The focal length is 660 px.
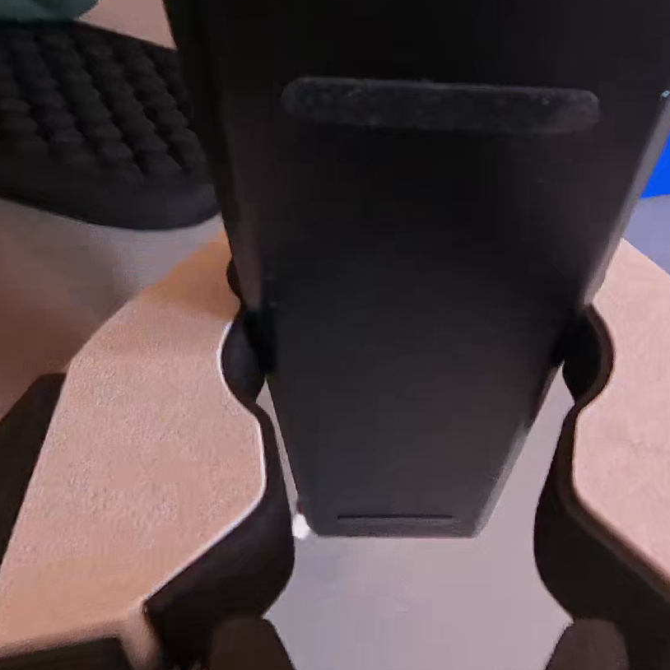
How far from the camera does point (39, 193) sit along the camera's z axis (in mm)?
299

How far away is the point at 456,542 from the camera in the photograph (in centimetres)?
23.6

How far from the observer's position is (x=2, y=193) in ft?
0.997

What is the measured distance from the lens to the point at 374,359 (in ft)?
0.333

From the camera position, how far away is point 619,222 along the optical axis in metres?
0.074

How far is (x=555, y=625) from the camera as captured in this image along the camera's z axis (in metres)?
0.223

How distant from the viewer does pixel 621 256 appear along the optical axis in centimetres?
10.8

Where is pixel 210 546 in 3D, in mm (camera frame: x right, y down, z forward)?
(-12, 21, 72)

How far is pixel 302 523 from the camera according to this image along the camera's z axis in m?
0.232

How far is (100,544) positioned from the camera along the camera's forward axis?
0.074 metres
